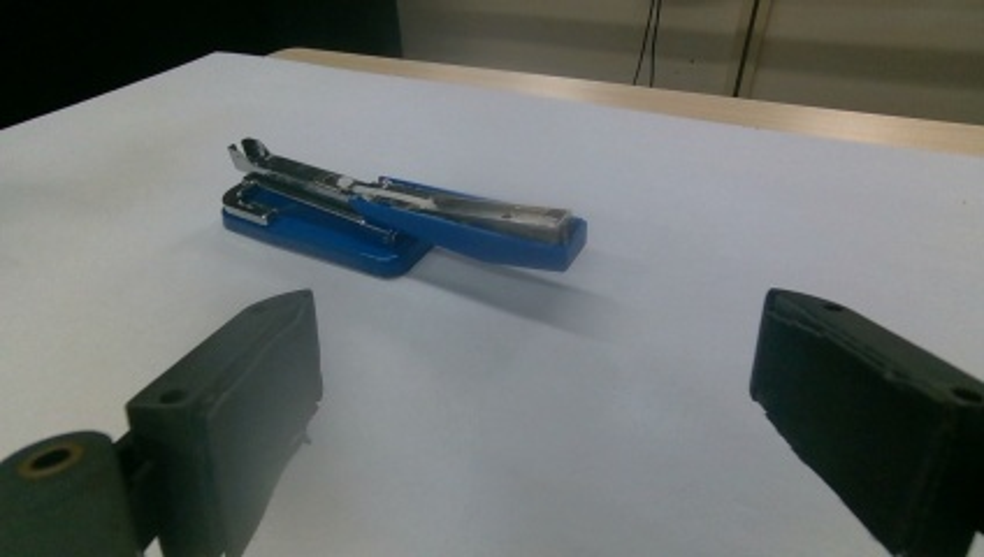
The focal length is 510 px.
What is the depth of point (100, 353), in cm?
22.2
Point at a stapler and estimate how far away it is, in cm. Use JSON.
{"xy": [367, 226], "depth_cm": 24.7}
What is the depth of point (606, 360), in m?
0.194
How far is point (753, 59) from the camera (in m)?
1.268
